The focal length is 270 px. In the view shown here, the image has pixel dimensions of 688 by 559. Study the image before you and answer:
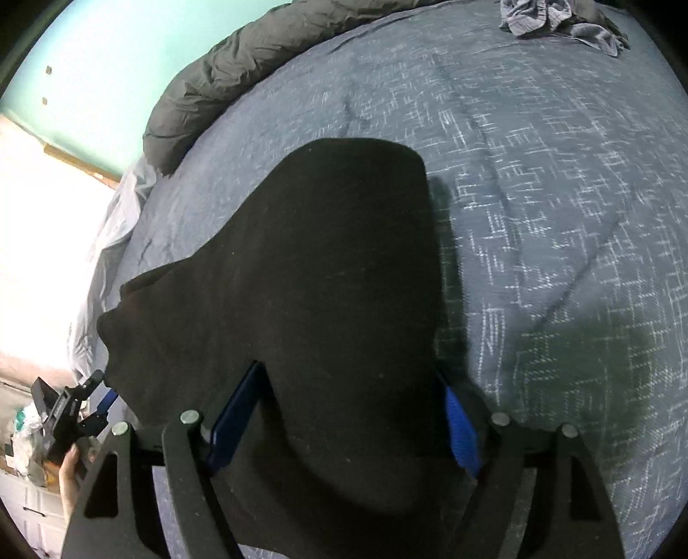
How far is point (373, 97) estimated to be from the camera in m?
0.217

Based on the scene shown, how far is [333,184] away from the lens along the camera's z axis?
0.117 meters

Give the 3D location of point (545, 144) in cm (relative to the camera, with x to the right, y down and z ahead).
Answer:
(12.6, -9.4, 10.9)

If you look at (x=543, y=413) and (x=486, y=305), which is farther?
(x=486, y=305)

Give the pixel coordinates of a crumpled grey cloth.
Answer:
(559,21)

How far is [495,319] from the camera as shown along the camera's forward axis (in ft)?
0.346

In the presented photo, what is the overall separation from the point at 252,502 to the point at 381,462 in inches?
3.09

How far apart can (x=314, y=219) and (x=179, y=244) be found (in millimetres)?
332

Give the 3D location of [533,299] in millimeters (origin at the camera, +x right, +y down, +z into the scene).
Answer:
(86, 3, 97)

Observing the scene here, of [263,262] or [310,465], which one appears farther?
[263,262]

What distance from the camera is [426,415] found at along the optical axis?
0.092 meters

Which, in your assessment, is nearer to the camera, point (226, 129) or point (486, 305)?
point (486, 305)

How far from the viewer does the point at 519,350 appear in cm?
9.5

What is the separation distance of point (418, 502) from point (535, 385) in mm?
68

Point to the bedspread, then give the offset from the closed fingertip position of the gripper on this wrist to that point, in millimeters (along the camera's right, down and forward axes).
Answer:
(559,193), offset (115, -90, -30)

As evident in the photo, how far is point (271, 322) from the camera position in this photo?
0.120 metres

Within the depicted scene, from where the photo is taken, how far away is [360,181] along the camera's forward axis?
0.115m

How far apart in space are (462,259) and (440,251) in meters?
0.013

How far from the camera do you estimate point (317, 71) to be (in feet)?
1.111
